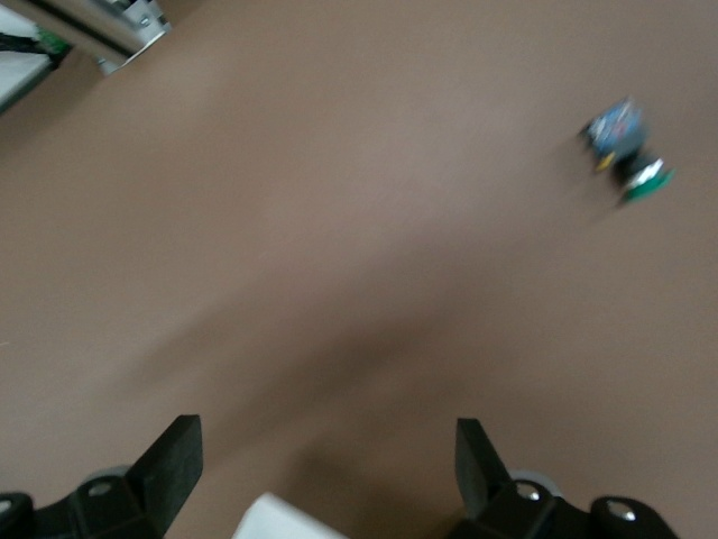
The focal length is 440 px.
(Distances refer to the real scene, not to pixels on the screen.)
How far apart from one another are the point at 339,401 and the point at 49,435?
0.35 meters

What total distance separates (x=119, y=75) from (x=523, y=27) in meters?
0.40

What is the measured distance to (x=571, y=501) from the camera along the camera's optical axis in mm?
432

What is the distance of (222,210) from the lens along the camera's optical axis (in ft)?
1.45

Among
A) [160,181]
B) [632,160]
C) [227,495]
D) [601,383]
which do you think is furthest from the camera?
[227,495]

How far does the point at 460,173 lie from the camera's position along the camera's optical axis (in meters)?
0.41

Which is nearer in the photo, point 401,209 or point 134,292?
point 401,209

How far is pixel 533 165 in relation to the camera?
0.40 m

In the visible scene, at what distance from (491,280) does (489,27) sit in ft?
0.76

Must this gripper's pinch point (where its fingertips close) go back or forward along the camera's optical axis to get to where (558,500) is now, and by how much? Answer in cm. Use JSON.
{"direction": "back", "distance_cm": 6.0}

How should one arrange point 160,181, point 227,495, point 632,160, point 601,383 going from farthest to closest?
point 227,495 > point 160,181 > point 601,383 > point 632,160

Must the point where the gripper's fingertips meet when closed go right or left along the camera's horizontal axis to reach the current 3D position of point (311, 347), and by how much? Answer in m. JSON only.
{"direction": "left", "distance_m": 0.041}

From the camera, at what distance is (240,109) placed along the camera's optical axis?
42.7 centimetres

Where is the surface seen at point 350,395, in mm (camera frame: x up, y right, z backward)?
(-128, -12, -448)

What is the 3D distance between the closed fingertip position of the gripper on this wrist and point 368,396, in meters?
0.29

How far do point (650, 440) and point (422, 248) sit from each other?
0.29m

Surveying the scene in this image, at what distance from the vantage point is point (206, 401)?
1.539 feet

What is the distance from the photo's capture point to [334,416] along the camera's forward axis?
0.45m

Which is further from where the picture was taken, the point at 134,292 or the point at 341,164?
the point at 134,292

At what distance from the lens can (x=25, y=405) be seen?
0.50 meters

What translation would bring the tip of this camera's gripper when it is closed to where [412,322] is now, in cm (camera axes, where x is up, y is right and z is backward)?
(0.9, 6.1, -26.7)

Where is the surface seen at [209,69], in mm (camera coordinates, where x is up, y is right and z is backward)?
(200, -151, -426)

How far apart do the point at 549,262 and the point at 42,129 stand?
21.13 inches

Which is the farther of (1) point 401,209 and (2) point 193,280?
(2) point 193,280

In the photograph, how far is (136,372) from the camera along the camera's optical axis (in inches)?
18.71

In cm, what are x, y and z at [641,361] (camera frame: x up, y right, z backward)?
(-8.5, 26.5, -40.8)

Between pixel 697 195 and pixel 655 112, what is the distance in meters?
0.08
